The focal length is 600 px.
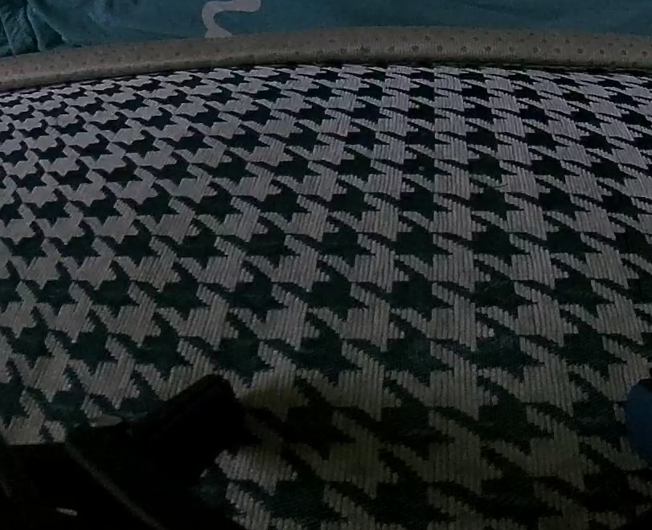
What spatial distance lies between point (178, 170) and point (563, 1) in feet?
0.78

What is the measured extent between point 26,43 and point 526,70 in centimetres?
33.2

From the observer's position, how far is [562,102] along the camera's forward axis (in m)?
0.27

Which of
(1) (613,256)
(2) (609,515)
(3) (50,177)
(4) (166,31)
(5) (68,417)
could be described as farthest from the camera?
(4) (166,31)

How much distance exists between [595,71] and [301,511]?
0.28 m

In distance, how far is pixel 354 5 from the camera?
33.0cm

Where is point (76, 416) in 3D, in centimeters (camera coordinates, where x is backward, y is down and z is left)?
(-16.2, 4.4, 7.4)

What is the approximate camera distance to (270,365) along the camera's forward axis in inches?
6.69

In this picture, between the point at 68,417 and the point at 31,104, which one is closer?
the point at 68,417

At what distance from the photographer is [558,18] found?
0.31 m

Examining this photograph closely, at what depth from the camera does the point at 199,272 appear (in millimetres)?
201

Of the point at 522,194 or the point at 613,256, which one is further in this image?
the point at 522,194

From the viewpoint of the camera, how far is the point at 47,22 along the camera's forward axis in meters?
0.36

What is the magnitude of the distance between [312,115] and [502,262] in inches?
4.91

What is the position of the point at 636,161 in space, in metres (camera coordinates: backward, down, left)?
(-0.225, -0.044, -0.129)

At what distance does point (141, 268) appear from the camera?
0.21 m

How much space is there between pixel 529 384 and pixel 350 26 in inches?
9.99

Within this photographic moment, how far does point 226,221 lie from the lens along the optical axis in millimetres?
220

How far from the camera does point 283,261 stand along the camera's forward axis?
201mm

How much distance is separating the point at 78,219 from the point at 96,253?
27 millimetres

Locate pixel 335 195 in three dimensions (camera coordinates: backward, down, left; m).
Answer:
(-0.224, -0.026, -0.003)

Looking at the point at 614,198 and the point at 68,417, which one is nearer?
the point at 68,417

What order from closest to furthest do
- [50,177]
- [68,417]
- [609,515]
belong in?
[609,515]
[68,417]
[50,177]
